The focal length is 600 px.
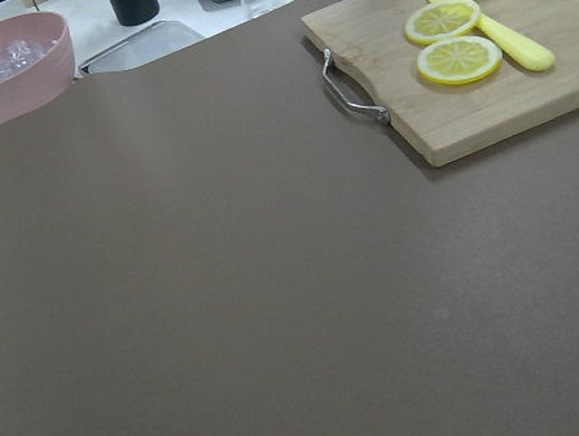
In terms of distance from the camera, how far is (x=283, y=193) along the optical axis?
1.423 ft

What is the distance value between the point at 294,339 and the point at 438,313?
0.08 metres

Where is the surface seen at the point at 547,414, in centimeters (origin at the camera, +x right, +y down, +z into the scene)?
(11.9, 9.1, 29.0)

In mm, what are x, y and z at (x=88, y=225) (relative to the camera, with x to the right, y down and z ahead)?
(-155, 6, 456)

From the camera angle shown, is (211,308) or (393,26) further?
(393,26)

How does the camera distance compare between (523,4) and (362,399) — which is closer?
(362,399)

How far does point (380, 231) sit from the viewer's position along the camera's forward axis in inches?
15.32

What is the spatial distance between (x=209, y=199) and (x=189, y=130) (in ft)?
0.31

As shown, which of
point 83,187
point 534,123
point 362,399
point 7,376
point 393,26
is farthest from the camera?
point 393,26

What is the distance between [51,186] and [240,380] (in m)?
0.27

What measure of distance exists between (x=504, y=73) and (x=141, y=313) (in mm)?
305

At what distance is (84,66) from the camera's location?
821mm

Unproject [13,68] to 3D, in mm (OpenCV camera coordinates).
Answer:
(-365, -198, 771)

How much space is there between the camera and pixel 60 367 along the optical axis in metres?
0.37

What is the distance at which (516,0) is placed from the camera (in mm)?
509

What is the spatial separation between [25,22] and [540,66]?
26.81 inches

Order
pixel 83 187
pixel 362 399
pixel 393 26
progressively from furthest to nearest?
pixel 393 26, pixel 83 187, pixel 362 399

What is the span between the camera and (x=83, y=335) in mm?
382

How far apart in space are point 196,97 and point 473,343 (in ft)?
1.11

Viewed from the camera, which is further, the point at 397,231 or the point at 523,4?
the point at 523,4

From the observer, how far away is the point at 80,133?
0.55 m

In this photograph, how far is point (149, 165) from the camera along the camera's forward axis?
492mm

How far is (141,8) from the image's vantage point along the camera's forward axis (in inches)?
36.15
